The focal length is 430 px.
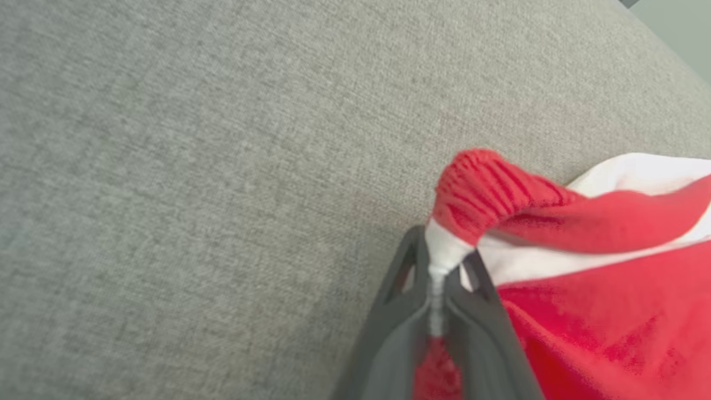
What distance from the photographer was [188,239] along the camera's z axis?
111mm

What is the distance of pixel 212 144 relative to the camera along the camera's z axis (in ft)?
0.399

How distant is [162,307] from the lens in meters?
0.105

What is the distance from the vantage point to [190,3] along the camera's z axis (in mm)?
134

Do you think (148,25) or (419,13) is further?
(419,13)

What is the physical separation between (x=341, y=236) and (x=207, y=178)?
0.038 metres

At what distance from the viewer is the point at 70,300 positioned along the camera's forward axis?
0.099 m

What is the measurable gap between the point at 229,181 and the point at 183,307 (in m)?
0.034

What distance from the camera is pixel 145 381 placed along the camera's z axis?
99mm

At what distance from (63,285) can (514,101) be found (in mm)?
164

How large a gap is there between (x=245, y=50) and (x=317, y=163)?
0.132ft

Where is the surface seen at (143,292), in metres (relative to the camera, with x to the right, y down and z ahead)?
(-0.047, 0.021, 0.104)

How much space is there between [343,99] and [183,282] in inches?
2.87

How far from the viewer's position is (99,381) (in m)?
0.096

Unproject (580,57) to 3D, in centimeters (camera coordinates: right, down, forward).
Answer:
(12.2, -7.8, 21.7)

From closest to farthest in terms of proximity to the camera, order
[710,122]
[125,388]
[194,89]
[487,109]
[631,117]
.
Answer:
1. [125,388]
2. [194,89]
3. [487,109]
4. [631,117]
5. [710,122]

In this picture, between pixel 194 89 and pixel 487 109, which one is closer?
pixel 194 89

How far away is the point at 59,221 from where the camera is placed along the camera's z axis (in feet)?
0.339

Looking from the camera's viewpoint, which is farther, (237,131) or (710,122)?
(710,122)

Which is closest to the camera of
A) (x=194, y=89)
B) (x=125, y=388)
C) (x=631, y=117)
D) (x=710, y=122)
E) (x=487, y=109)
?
(x=125, y=388)

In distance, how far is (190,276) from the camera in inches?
4.29

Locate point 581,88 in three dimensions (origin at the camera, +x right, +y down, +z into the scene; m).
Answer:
(0.117, -0.058, 0.206)
